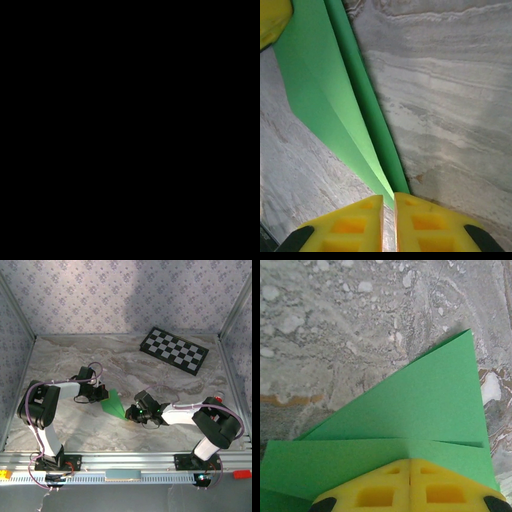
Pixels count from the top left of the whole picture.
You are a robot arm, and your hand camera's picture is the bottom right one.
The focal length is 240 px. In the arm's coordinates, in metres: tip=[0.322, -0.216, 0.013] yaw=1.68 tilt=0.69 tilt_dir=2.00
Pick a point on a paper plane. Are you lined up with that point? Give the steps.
Paper plane: at (432, 401)
Spot straight below the gripper: (405, 470)
Error right in the image ≈ 0.011 m
Error up in the image ≈ 0.028 m
Image right, in the arm's axes = (cos(yaw), sin(yaw)) = (cos(1.68), sin(1.68)) = (-0.109, 0.994)
Image up, in the arm's axes = (-sin(yaw), cos(yaw)) = (-0.994, -0.109)
Move = error right * image right + error up * image up = 0.011 * (-0.109, 0.994) + 0.028 * (-0.994, -0.109) = (-0.029, 0.008) m
Target = tip + move = (0.322, -0.216) + (-0.029, 0.008) = (0.293, -0.208) m
Length of the move = sqrt((-0.029)^2 + 0.008^2) = 0.030 m
Lined up (within 0.02 m)? 0.030 >= 0.02, so no
